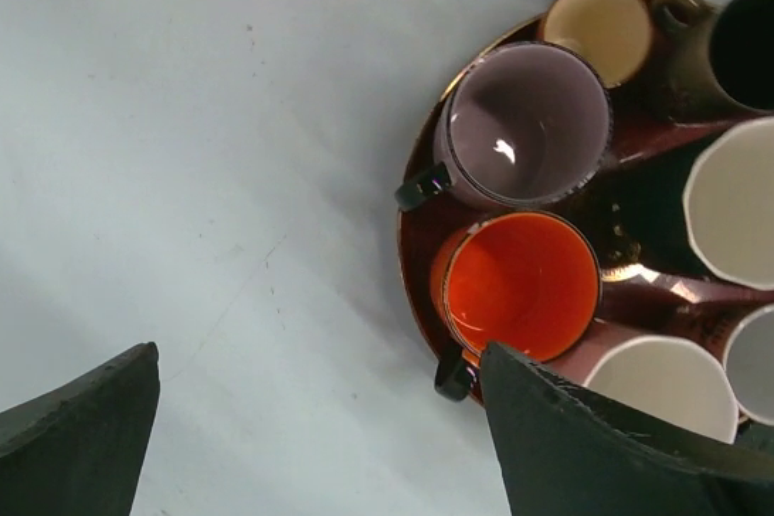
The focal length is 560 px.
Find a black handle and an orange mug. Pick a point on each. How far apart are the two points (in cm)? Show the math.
Black handle: pixel (431, 182), depth ≈ 31.3 cm
Orange mug: pixel (513, 277), depth ≈ 38.2 cm
Gap in the image plane ≈ 8.7 cm
Depth gap = 38.2 − 31.3 = 6.9 cm
Distance = √(gap in the image plane² + depth gap²) = √(8.7² + 6.9²) = 11.1 cm
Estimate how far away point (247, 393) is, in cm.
40.8
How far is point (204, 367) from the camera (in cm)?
40.8
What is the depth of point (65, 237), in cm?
40.5
